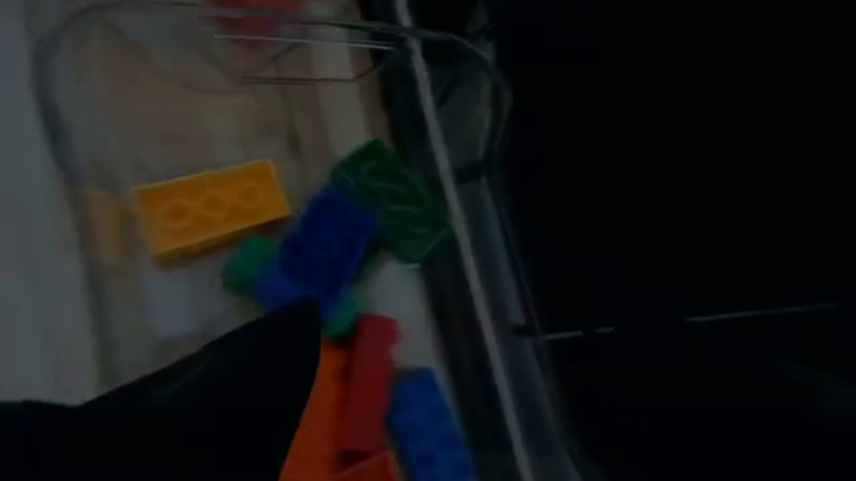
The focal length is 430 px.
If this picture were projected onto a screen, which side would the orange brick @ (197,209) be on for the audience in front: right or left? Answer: Left
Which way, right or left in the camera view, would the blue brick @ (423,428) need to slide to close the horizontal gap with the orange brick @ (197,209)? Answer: Left
